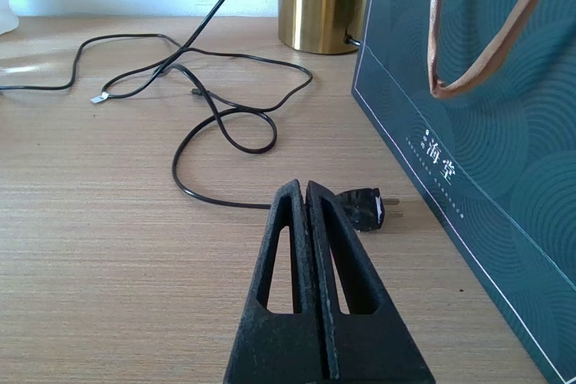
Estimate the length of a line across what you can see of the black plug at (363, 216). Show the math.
True span ~ 3.2 cm
Edge pixels: (358, 189), (366, 231)
Span in the image = sqrt((366 - 358)**2 + (231 - 189)**2) = 43 px
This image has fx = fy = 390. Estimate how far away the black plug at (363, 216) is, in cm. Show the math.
Distance from the camera = focal length * true span / span in the image = 390 * 3.2 / 43 = 29.0 cm
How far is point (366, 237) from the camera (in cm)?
29.2
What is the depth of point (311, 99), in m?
0.41
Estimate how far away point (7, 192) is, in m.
0.32
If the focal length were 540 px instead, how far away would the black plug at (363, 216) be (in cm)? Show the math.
Distance from the camera = focal length * true span / span in the image = 540 * 3.2 / 43 = 40.2 cm
